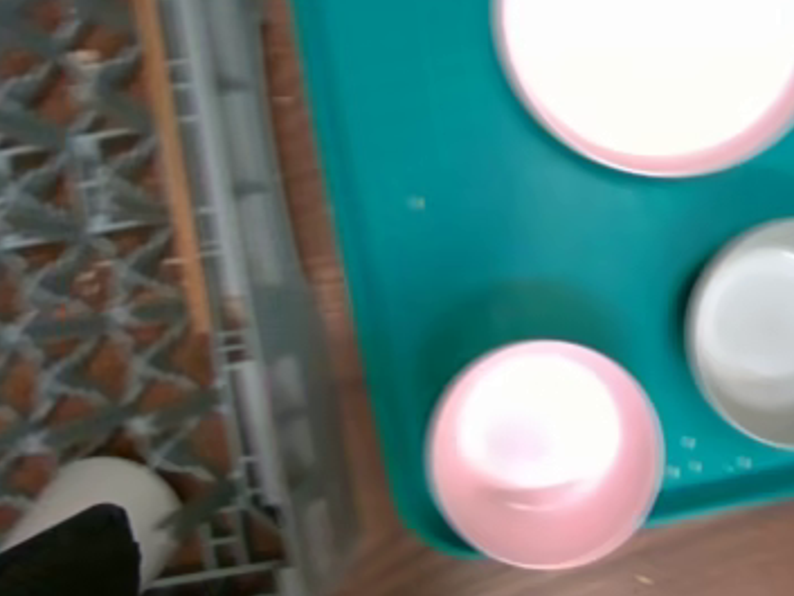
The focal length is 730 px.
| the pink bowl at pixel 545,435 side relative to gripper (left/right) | right |
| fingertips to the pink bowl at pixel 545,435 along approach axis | 9.9 inches |
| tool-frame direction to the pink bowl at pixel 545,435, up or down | down |
